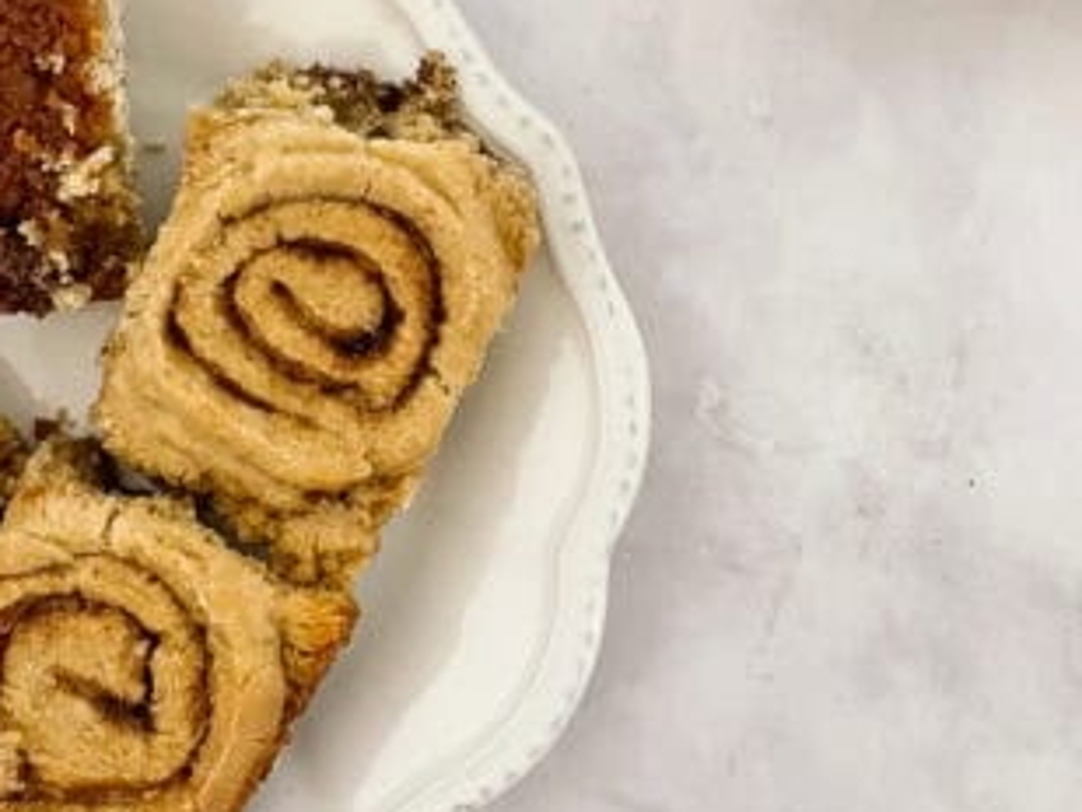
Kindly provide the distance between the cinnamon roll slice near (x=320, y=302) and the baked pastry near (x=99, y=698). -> A straight line from the cinnamon roll slice near (x=320, y=302) to the baked pastry near (x=99, y=698) would be 8.3 cm long.
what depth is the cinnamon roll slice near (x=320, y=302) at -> The distance from the camera to the cinnamon roll slice near (x=320, y=302) is 64.8 cm.
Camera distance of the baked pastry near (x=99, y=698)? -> In this image, the depth of the baked pastry near (x=99, y=698) is roughly 64.9 cm.
